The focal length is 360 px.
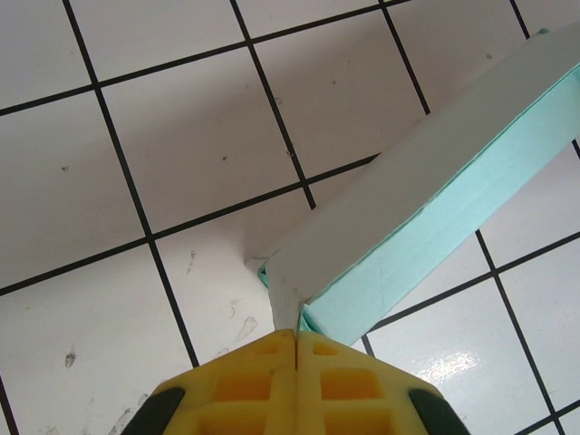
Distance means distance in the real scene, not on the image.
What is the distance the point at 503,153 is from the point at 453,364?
0.495ft

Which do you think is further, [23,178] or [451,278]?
[451,278]

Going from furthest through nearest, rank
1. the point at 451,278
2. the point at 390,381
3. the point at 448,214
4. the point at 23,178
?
the point at 451,278, the point at 23,178, the point at 448,214, the point at 390,381

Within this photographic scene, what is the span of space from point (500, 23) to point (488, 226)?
15.2 centimetres

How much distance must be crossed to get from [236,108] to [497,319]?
0.718 feet

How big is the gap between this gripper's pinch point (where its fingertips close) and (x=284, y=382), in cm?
2.8

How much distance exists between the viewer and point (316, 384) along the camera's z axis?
66 mm

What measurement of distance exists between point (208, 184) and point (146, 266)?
0.061 meters

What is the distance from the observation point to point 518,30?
0.263 metres

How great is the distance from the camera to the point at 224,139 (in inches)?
8.87

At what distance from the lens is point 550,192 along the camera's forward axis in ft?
0.821

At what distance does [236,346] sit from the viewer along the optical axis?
212 mm

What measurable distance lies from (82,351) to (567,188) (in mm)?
334

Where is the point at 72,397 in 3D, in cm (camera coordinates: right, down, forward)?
(-12.0, 9.9, 19.7)

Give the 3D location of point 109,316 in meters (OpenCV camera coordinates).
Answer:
(-0.103, 0.056, 0.205)

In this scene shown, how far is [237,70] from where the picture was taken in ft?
0.760

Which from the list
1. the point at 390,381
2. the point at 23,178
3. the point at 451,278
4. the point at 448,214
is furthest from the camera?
the point at 451,278

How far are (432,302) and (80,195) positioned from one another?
22.7cm

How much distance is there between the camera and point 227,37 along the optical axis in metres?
0.233

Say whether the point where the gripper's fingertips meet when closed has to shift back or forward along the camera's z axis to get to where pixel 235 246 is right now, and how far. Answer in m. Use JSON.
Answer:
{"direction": "forward", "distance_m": 0.125}

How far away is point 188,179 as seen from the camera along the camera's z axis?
0.720 ft

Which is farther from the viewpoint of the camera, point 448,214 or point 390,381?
point 448,214

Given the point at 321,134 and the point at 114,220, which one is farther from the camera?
the point at 321,134

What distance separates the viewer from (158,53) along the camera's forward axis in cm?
22.6

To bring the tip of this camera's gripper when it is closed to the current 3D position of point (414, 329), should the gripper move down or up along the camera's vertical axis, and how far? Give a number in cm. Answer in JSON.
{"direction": "down", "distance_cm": 3.6}

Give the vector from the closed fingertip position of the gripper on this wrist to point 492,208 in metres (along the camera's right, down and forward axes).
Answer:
(0.078, -0.038, 0.045)

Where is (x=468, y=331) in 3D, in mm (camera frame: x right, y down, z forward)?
(117, 72, 231)
